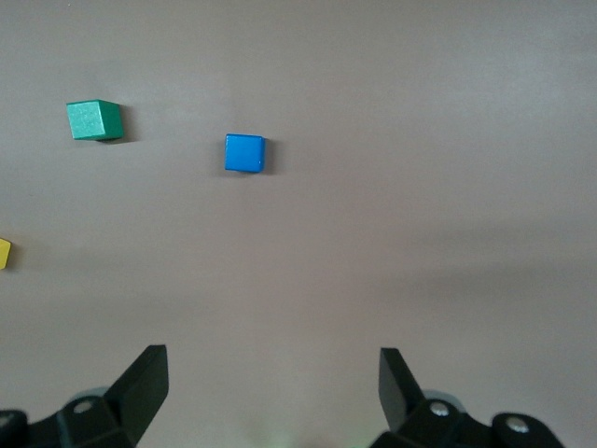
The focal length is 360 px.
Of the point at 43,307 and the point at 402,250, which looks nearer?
the point at 402,250

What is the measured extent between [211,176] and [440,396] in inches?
20.49

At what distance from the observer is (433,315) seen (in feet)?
1.892

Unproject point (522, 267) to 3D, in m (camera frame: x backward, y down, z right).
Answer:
(-0.556, 0.065, 0.345)

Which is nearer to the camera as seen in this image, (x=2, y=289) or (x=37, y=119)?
(x=37, y=119)

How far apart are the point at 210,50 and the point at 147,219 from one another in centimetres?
27.3

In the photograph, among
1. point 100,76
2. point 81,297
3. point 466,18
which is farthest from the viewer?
point 81,297

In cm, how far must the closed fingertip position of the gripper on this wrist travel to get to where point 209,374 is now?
51.6

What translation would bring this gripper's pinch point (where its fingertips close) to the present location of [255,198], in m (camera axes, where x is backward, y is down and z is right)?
(-0.393, -0.101, -0.060)

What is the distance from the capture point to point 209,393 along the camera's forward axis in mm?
624

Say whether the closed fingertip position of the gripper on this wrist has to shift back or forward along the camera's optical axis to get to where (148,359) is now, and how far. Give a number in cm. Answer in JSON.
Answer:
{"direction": "back", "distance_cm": 2.9}

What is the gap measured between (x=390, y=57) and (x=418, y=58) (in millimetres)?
39

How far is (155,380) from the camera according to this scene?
137mm

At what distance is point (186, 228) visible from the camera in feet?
1.873

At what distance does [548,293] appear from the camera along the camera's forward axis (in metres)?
0.562

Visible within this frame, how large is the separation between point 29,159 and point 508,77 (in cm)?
73.1

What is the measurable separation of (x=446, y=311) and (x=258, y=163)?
374 millimetres

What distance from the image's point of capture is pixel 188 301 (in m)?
0.594

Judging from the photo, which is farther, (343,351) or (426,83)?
(343,351)

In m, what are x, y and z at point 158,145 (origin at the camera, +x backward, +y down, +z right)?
(-0.549, -0.123, -0.218)

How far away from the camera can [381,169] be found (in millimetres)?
539

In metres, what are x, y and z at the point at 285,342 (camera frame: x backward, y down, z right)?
(-0.598, 0.193, -0.025)

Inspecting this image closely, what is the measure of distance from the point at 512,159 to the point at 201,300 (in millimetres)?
526

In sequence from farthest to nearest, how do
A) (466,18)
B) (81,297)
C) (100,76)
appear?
1. (81,297)
2. (100,76)
3. (466,18)

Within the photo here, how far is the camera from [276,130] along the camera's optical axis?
536 mm

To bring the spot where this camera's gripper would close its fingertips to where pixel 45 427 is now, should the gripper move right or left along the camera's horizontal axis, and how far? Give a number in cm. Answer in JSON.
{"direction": "left", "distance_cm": 6.3}

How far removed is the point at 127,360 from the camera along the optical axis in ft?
2.033
